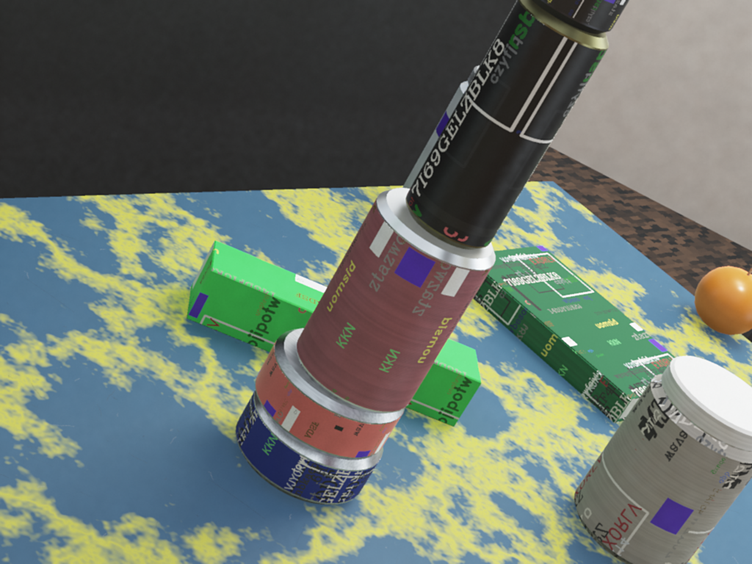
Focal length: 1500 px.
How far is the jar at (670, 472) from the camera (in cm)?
99.5
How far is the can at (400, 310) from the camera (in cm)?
83.1
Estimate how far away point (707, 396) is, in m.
0.949
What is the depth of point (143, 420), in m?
0.858
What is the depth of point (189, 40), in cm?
125.9
